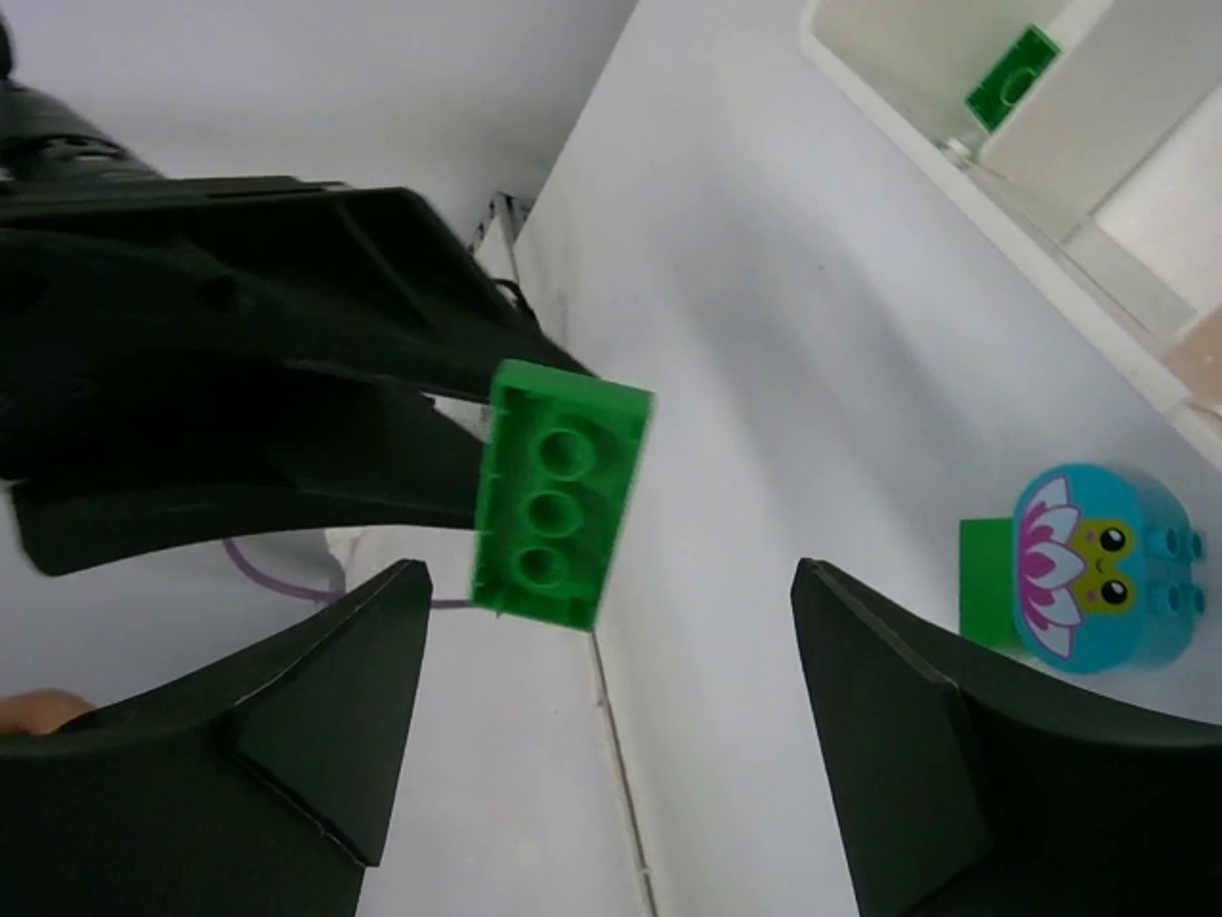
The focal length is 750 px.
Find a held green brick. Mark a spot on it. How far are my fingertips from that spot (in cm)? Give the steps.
Where the fingertips would meet: pixel (610, 577), depth: about 14.9 cm
Held green brick: pixel (558, 501), depth: about 16.4 cm
Ahead = object depth - fingertip depth = 16.4 - 14.9 = 1.5 cm
Right of the fingertips: about -1.2 cm
Down from the fingertips: about -1.4 cm
Total distance = sqrt(ahead^2 + right^2 + down^2) = sqrt(1.5^2 + (-1.2)^2 + (-1.4)^2) = 2.4 cm
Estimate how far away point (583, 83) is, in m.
0.733
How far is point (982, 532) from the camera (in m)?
0.250
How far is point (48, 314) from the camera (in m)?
0.140
